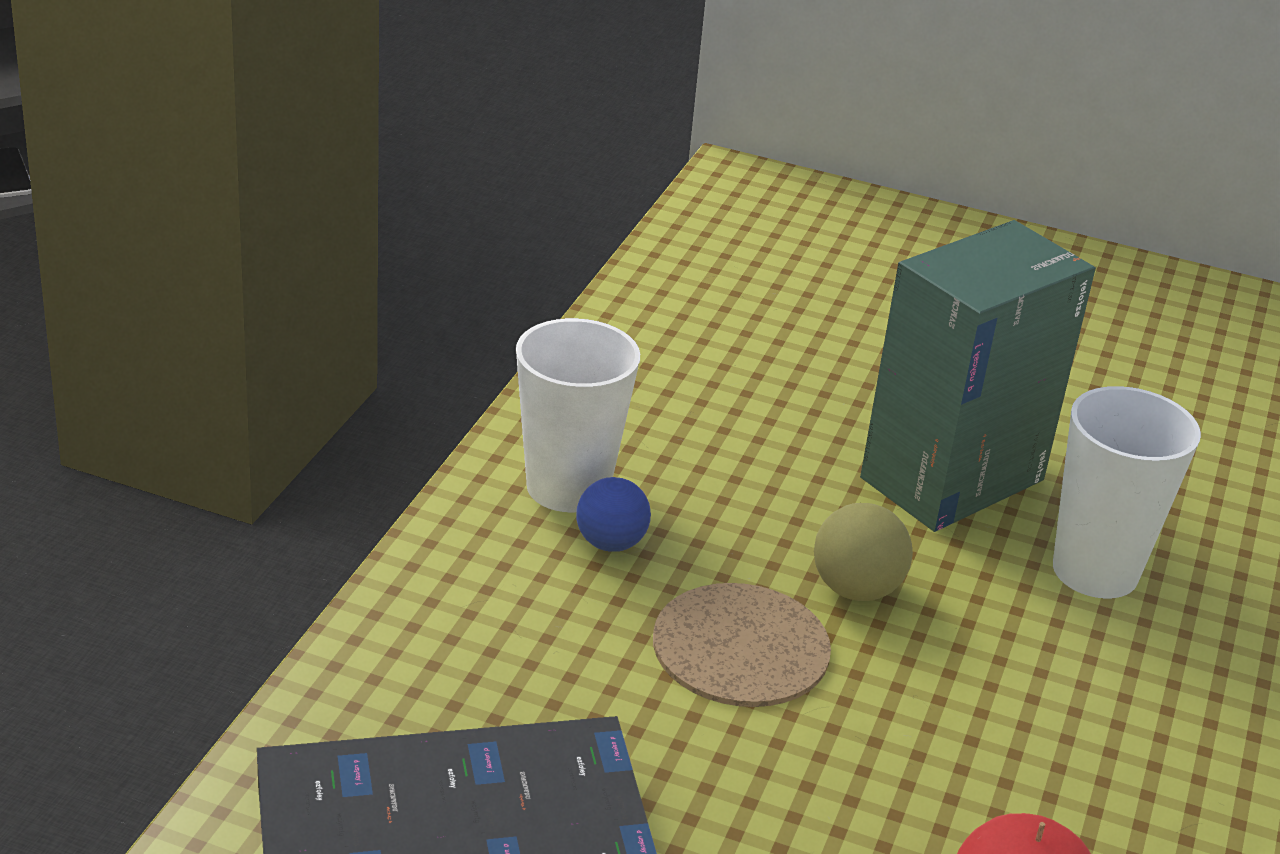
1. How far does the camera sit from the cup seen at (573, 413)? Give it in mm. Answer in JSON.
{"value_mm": 1128}
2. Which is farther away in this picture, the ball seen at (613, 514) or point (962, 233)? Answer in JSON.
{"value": "point (962, 233)"}
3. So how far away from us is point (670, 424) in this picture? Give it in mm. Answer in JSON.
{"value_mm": 1262}
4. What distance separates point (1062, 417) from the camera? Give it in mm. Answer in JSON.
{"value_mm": 1304}
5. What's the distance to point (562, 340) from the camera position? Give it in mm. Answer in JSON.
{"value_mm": 1175}
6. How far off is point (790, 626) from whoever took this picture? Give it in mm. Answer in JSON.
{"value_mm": 1104}
